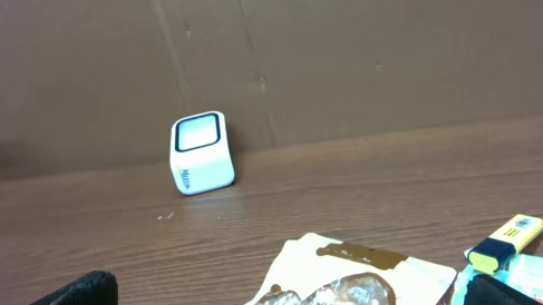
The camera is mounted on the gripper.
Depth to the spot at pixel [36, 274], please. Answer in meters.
0.47 meters

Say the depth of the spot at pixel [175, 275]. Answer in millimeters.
398 millimeters

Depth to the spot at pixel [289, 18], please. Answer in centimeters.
56 centimeters

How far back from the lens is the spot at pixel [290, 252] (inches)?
14 inches

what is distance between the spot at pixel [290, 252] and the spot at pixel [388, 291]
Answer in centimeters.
11 centimeters

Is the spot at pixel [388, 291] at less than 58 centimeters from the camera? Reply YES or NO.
YES

